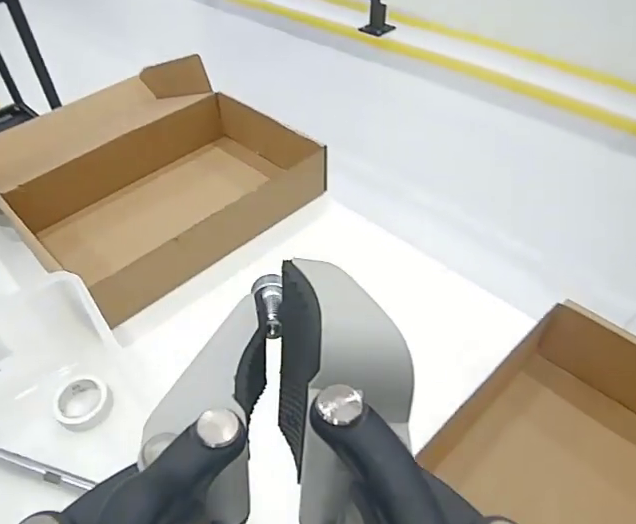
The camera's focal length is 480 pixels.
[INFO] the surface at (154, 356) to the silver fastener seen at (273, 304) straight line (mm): 355
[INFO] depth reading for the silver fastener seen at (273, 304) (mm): 120
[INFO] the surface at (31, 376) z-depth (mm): 414
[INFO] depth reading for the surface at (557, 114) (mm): 1772
